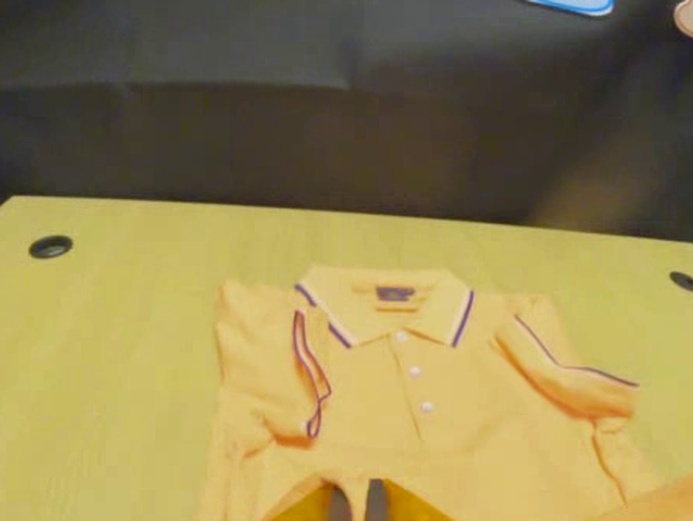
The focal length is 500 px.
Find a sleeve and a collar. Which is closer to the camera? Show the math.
Sleeve: pixel (598, 395), depth ≈ 35.8 cm
Collar: pixel (364, 297), depth ≈ 50.9 cm
Depths: 35.8 < 50.9
Answer: sleeve
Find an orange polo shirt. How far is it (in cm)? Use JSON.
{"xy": [406, 380], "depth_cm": 41.2}
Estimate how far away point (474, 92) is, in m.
0.636
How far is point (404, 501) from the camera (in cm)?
12.7
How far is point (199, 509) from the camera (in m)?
0.278
